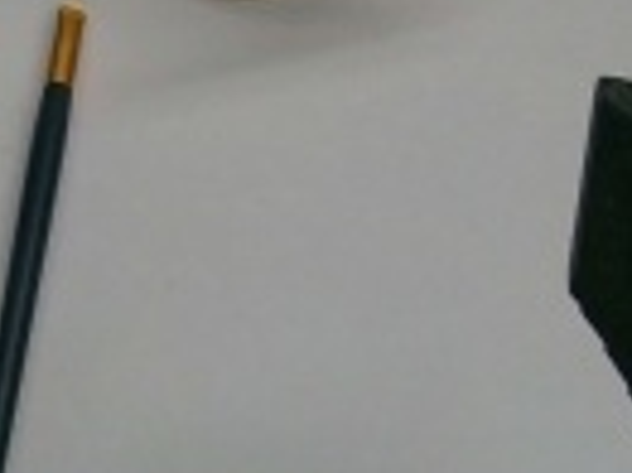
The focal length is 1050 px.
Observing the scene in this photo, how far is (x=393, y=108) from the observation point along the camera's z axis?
29.0cm

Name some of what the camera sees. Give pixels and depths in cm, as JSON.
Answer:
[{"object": "pencil", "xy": [21, 248], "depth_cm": 21.2}]

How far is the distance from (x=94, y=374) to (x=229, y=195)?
0.207 ft

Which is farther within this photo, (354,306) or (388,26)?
(388,26)

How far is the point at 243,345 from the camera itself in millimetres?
215

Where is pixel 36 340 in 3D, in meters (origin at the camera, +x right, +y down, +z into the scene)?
(-0.054, 0.020, 0.200)

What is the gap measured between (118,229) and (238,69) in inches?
2.91

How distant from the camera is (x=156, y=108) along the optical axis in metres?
0.262

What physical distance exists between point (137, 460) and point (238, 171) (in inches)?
3.41

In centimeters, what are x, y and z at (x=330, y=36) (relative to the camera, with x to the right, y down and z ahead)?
(0.4, -5.9, 30.8)

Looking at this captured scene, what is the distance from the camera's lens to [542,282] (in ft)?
0.839

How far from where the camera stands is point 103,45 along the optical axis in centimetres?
27.4

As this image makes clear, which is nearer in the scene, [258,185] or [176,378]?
[176,378]

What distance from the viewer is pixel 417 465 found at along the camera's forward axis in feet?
0.675

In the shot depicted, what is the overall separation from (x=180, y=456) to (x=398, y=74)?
0.147m

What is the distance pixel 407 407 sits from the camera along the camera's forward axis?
21.5 cm

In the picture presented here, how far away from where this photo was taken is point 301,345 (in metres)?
0.220

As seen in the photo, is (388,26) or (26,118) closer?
(26,118)
